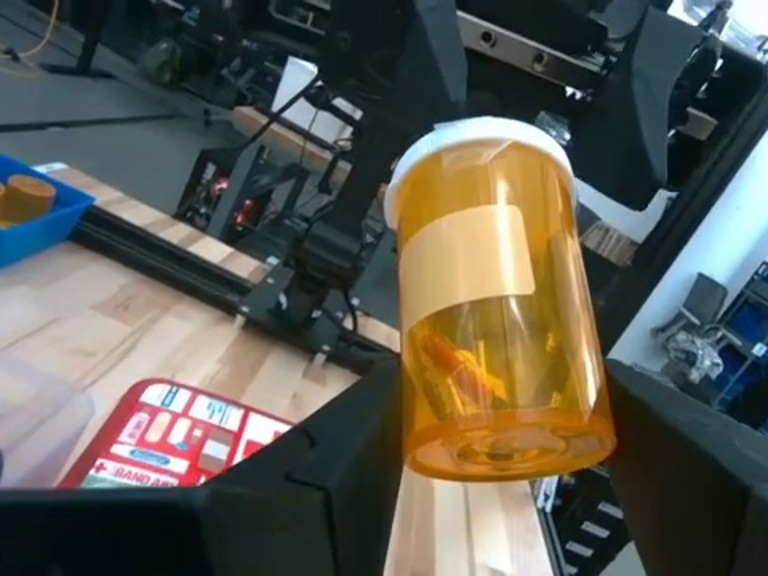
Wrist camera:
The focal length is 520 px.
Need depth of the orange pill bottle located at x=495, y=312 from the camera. Its depth is about 9 cm.
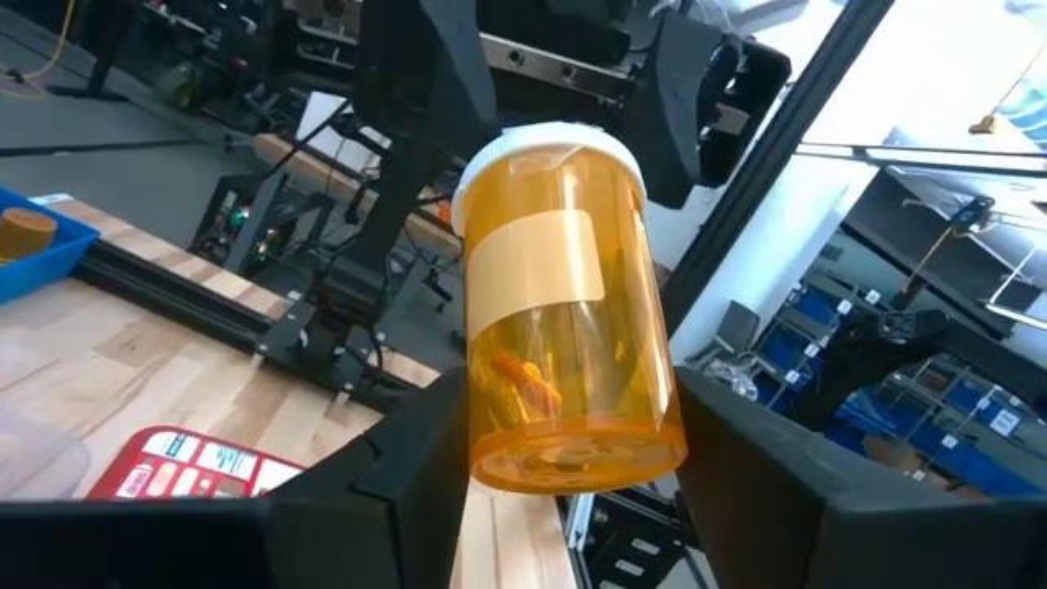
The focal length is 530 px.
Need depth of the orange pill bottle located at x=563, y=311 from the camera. Its depth is about 9 cm.
